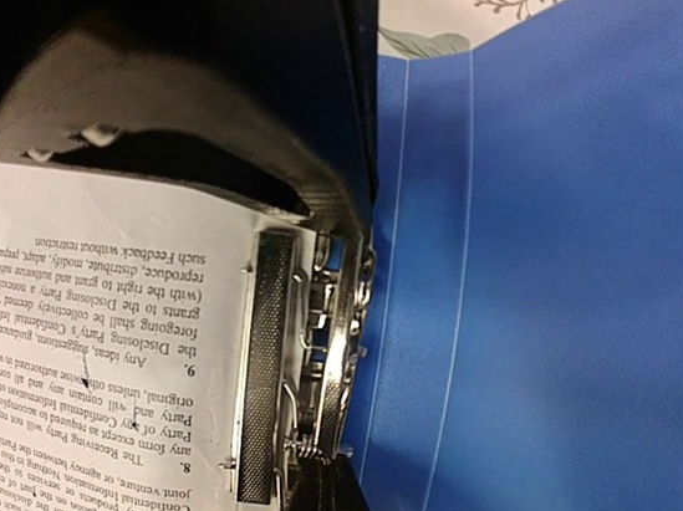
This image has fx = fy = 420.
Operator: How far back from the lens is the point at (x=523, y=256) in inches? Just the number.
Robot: 2.9
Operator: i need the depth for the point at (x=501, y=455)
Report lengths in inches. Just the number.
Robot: 2.9
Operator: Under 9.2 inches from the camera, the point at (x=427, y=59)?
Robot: Yes
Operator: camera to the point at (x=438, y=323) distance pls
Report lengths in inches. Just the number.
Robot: 3.5
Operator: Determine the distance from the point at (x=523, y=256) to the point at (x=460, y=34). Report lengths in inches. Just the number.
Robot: 2.4
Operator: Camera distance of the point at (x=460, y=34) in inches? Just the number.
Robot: 3.8
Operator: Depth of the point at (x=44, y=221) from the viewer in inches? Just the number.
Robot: 3.4
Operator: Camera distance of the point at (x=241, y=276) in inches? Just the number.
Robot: 3.5
